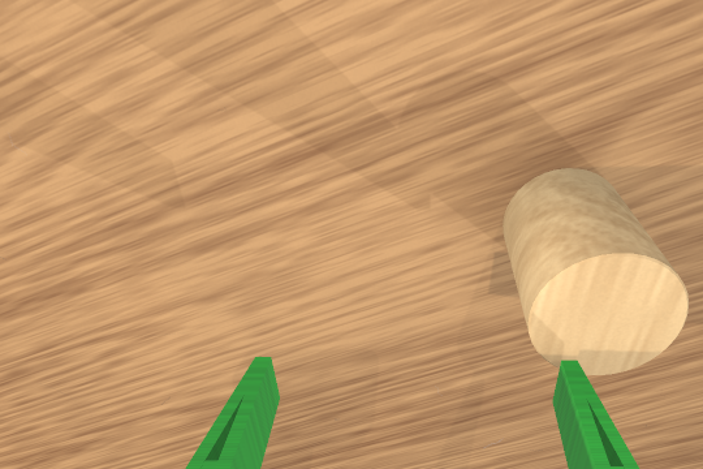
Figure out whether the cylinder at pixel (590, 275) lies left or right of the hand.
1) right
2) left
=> 1) right
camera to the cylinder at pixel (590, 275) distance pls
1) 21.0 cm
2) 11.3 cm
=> 2) 11.3 cm
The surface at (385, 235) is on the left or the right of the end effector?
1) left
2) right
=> 1) left
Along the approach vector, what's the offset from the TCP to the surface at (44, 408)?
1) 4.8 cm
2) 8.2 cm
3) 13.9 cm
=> 1) 4.8 cm
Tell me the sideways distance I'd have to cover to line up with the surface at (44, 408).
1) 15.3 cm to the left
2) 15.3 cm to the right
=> 1) 15.3 cm to the left
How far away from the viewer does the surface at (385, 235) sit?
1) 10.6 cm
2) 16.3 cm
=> 2) 16.3 cm
